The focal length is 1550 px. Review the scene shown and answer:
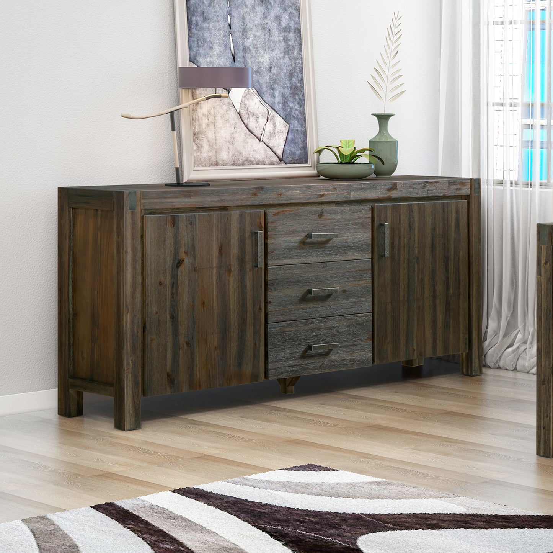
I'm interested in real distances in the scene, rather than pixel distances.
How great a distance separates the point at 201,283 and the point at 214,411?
0.56 metres

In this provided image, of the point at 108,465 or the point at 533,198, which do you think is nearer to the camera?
the point at 108,465

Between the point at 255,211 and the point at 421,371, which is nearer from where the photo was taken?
the point at 255,211

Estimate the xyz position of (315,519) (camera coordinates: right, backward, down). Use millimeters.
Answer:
(98, -3874, 608)

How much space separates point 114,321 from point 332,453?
3.39 feet

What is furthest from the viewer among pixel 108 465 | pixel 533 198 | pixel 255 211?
pixel 533 198

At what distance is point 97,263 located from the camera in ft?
18.5

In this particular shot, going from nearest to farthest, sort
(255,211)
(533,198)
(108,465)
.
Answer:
(108,465) → (255,211) → (533,198)

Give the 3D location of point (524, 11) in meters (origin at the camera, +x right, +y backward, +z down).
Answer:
(1.12, -7.00, -1.20)

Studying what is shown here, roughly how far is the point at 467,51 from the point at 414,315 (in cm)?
155

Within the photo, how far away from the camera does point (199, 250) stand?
223 inches

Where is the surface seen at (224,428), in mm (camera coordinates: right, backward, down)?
(-185, -5511, 539)

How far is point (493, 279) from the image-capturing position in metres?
7.36

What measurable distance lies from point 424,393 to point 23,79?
2.08 meters

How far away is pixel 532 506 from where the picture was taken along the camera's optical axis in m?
4.04

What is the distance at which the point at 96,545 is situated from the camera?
3.59 metres

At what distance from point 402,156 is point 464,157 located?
1.06 feet

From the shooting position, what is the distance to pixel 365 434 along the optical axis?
5327 millimetres

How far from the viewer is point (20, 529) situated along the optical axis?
3.76m

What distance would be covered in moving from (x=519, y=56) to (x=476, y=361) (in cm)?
141

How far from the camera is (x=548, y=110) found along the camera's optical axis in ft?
22.7

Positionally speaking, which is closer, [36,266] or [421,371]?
[36,266]

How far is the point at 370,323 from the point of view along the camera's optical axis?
21.0 ft
